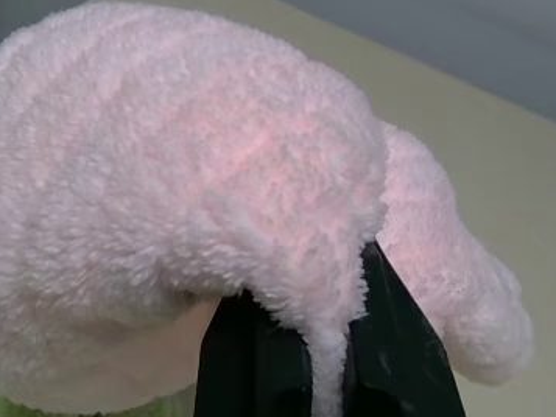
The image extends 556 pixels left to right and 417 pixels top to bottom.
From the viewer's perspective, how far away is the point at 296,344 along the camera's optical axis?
8.4 cm

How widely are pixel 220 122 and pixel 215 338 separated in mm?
34

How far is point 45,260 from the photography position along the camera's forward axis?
0.101 metres

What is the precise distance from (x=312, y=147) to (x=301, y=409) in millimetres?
41

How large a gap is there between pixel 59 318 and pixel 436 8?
122.5 cm

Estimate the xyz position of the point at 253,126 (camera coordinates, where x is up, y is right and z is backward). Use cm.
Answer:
(1.3, -0.4, -9.8)

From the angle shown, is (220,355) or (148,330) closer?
(220,355)

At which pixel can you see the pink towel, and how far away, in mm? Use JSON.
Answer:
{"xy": [156, 189], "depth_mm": 94}

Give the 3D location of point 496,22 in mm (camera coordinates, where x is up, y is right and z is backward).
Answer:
(365, 425, -1194)

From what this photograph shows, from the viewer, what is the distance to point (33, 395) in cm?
12.6

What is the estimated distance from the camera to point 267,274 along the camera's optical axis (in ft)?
0.284

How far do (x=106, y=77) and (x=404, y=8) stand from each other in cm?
120.5

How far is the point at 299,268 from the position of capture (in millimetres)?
87

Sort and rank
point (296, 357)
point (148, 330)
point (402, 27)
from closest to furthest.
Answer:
point (296, 357), point (148, 330), point (402, 27)

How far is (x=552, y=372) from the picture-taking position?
0.451 metres

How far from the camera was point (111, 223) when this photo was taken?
9.6 centimetres

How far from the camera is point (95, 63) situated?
0.356ft
